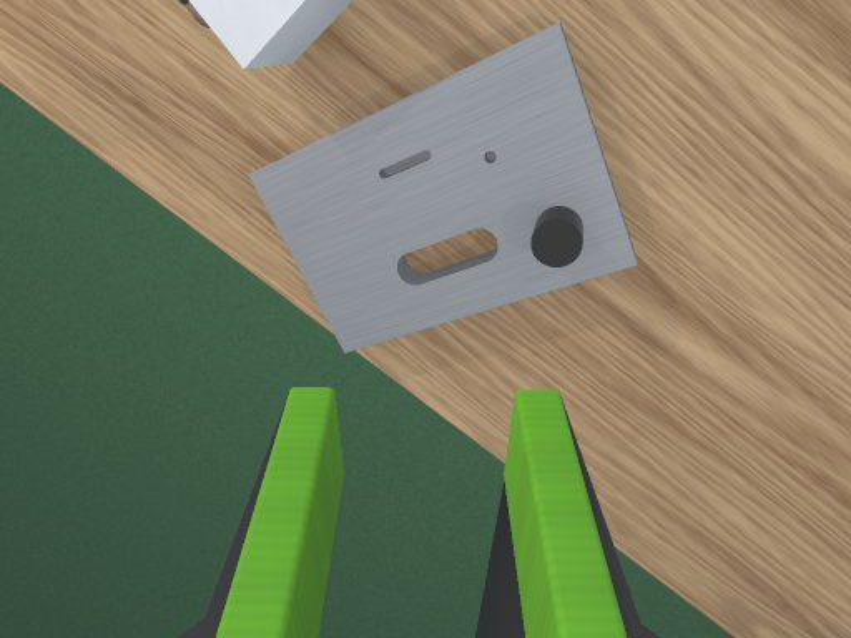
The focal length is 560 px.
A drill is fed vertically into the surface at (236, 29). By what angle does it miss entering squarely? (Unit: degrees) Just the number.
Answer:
0
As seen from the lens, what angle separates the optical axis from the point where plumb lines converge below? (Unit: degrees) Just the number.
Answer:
30
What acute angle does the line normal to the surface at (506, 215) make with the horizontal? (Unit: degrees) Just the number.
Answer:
90
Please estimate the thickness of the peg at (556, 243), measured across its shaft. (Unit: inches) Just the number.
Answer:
1
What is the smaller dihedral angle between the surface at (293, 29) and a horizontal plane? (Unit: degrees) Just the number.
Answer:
90
